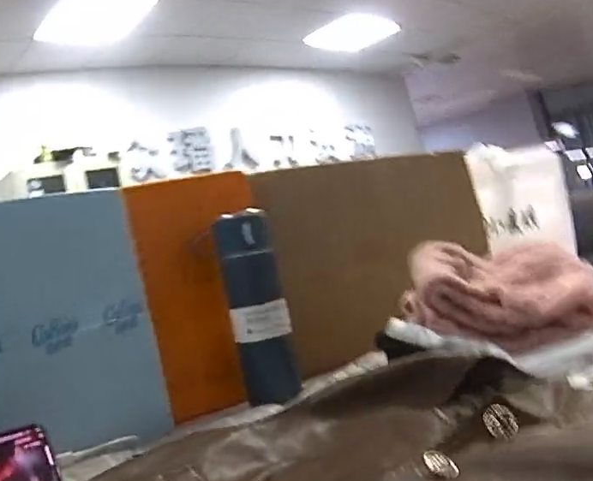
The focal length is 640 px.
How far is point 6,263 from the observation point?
53.5cm

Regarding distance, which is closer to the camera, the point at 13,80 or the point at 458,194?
the point at 458,194

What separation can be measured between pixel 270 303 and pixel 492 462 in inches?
15.58

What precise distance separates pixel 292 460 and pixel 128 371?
0.26m

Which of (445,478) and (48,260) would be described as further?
(48,260)

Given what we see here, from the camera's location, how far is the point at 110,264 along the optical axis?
63.1 cm

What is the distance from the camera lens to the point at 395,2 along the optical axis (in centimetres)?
464.9

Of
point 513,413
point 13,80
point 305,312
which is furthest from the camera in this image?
point 13,80

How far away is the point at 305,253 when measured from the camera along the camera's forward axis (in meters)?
0.84

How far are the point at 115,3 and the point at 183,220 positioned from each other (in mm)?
3330

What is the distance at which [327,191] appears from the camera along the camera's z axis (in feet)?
2.88

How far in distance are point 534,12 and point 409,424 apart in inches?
222.23

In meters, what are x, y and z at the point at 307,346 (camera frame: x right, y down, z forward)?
(0.015, 0.136, 0.824)

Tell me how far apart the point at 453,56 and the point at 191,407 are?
6.17 metres

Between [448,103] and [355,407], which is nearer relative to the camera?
[355,407]

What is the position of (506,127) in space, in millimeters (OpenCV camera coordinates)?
(2252, -1263, 6548)

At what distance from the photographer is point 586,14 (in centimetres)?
527.8

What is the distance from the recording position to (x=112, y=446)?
573mm

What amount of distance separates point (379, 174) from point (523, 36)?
562.0 cm

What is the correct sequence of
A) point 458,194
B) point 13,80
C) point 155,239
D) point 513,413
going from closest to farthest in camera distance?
point 513,413 → point 155,239 → point 458,194 → point 13,80

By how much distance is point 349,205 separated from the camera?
0.89 m

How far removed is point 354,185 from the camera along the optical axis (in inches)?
35.54

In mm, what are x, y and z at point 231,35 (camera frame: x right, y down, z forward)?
(-432, -1561, 4665)
